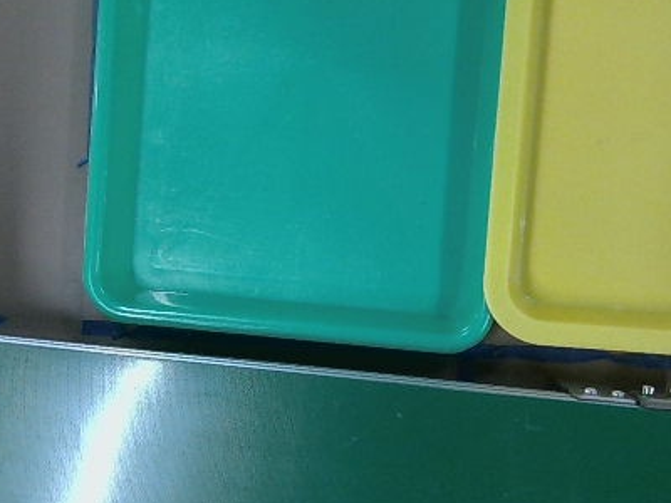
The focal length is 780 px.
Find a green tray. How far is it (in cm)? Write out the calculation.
Location: (299, 72)
Edges: (94, 117), (493, 138)
Size in pixels = √((493 - 94)² + (138 - 117)²) = 400 px
Physical size ≈ 24.1 cm
Depth = focal length × physical size / size in pixels = 780 × 24.1 / 400 = 47.0 cm
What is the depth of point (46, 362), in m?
0.435
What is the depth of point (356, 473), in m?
0.429
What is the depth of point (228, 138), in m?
0.488
